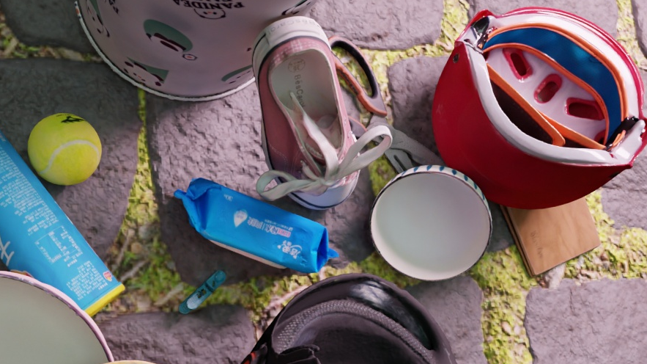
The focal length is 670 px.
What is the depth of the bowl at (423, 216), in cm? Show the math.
Edge pixels: (369, 223), (492, 223)
True size ≈ 12.5 cm
Apparent size = 492 − 369 = 123 px
Distance = focal length × true size / apparent size = 670 × 12.5 / 123 = 68.1 cm
